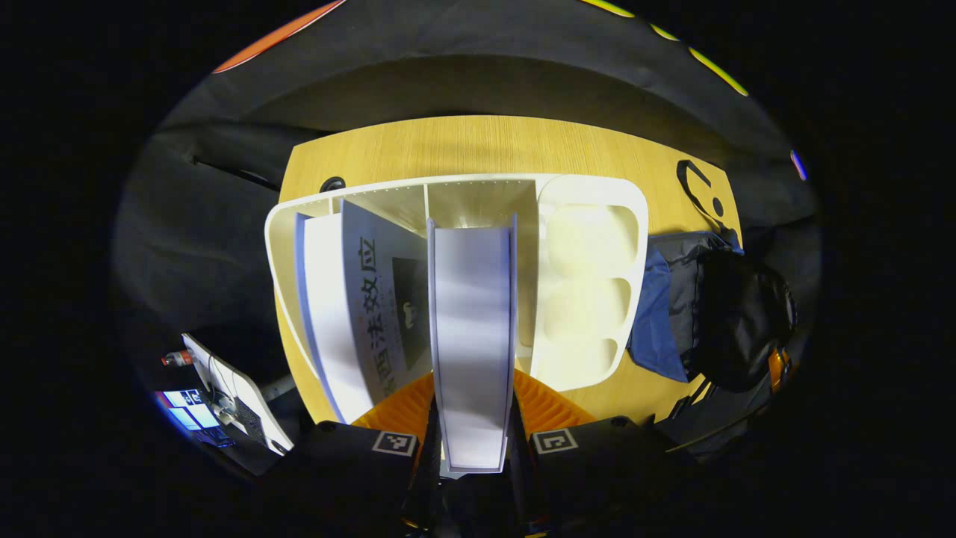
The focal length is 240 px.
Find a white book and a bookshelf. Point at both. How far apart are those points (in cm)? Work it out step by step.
White book: at (473, 328), depth ~ 10.3 cm
Bookshelf: at (590, 217), depth ~ 16.1 cm
Difference across the image ~ 11.5 cm
Depth difference = 16.1 - 10.3 = 5.8 cm
Distance = sqrt(difference across the image**2 + depth difference**2) = sqrt(11.5**2 + 5.8**2) = 12.9 cm
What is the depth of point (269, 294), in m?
0.669
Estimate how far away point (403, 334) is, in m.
0.174
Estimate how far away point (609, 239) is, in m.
0.166
